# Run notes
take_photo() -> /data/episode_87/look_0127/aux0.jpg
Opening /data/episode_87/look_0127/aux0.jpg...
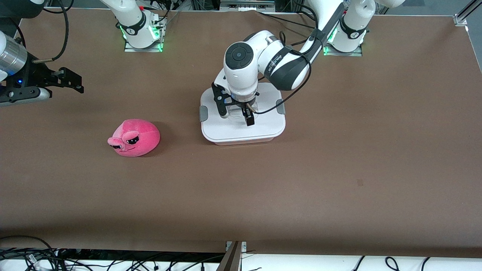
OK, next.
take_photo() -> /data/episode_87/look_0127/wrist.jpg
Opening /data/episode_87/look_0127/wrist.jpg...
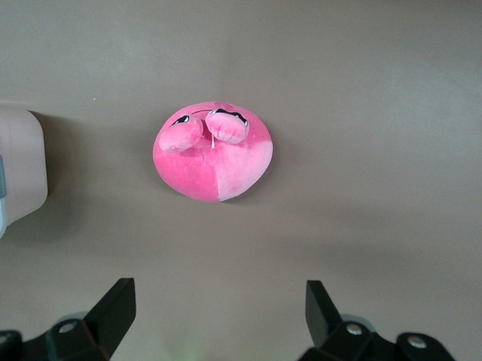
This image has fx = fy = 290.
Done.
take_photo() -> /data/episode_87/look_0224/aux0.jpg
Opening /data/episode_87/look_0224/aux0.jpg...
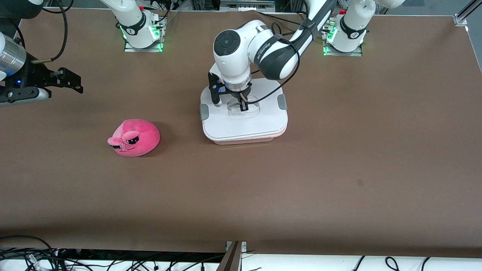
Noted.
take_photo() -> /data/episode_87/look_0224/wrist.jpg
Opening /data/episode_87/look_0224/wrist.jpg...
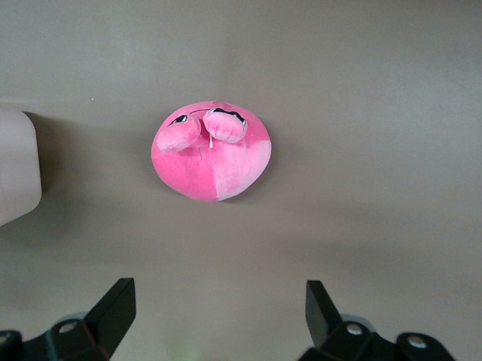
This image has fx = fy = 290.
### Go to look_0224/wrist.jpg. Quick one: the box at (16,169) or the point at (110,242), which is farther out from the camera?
The point at (110,242).

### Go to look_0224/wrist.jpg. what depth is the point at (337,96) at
50.9 cm.

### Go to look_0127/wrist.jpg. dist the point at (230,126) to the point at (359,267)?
40.8 cm.

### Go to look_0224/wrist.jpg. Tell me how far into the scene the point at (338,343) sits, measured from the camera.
9.8 cm.

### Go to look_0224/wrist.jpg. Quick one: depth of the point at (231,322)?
61.1 cm.

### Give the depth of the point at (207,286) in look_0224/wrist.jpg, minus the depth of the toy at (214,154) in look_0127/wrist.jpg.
20.1 cm.

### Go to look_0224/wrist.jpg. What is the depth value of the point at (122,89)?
51.9 cm.

